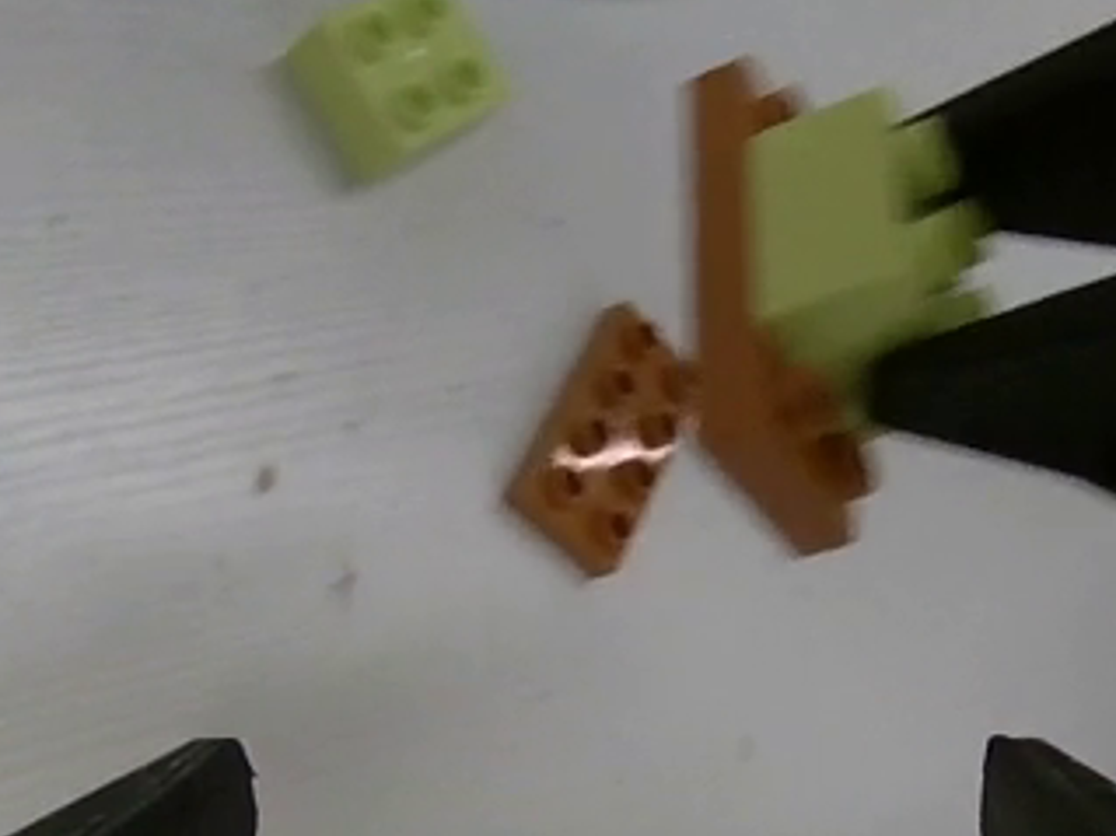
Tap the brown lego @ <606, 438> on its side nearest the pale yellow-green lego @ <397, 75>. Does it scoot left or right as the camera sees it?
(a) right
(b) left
(a) right

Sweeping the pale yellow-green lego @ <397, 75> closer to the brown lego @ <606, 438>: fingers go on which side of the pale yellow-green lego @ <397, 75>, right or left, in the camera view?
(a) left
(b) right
(a) left

